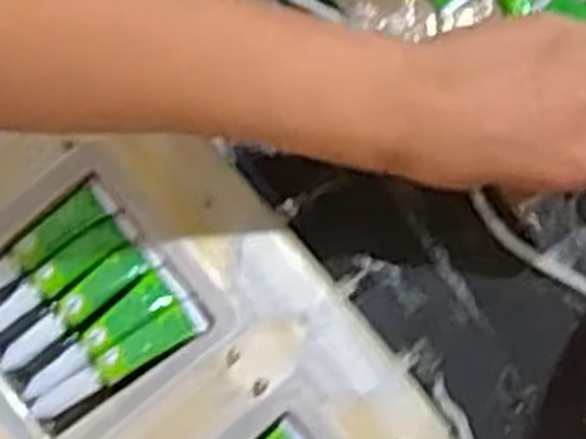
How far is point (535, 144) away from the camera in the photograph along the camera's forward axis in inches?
15.62

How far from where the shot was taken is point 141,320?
1.450 feet

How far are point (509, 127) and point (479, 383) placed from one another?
0.140 metres

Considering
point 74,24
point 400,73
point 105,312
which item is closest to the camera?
point 74,24

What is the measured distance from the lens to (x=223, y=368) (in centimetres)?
44.0

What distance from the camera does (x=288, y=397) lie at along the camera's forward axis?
0.439 m

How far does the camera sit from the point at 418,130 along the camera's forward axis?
0.392 meters

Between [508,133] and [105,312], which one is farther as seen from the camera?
[105,312]

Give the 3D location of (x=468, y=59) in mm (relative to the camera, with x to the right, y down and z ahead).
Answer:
(68, -62, 396)

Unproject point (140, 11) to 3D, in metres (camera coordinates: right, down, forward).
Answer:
(-0.051, -0.069, 0.336)

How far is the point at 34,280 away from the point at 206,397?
9.1cm

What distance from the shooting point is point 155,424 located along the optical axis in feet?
1.436

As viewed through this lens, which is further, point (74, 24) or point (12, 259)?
point (12, 259)

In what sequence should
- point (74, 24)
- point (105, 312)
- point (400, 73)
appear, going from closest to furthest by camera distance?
1. point (74, 24)
2. point (400, 73)
3. point (105, 312)

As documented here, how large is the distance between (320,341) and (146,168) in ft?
0.353

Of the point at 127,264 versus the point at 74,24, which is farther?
the point at 127,264

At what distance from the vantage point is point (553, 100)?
0.396 meters

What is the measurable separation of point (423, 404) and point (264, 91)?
162mm

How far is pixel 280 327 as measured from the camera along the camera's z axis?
44.0 cm

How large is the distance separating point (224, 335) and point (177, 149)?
0.276 ft

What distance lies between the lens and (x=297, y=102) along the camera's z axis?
369 millimetres

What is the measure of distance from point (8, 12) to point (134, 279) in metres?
0.161

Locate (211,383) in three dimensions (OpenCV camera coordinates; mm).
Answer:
(-35, 70, 440)
